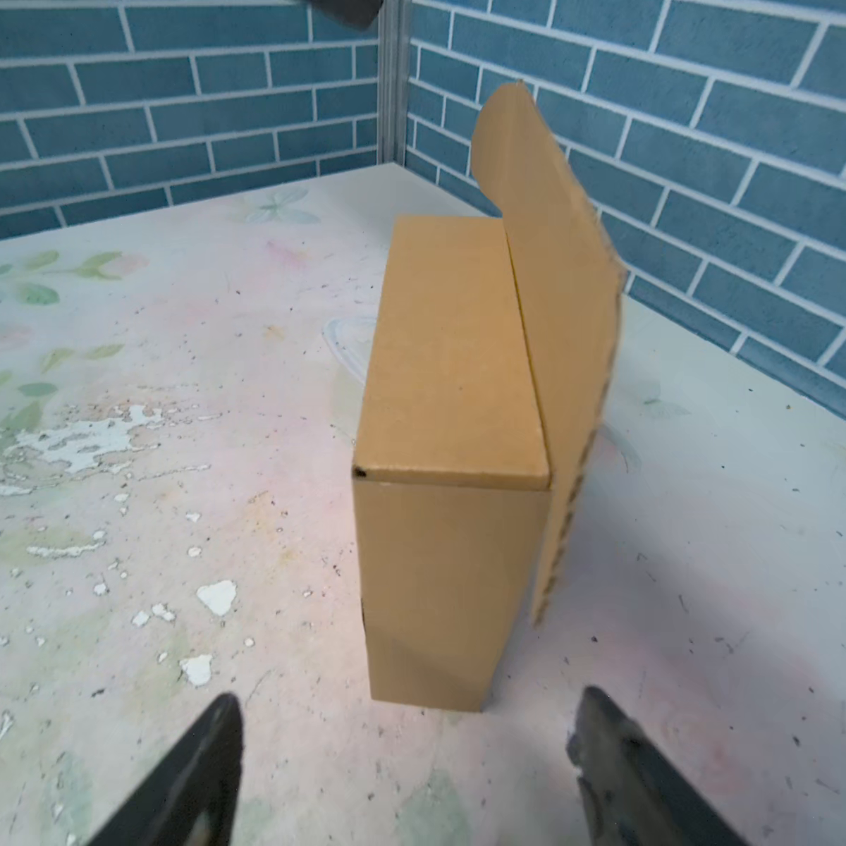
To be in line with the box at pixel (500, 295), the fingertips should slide 0.04 meters to the right.
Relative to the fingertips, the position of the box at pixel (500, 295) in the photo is higher.
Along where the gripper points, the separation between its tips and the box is 0.11 meters.
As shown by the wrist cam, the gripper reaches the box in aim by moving up.
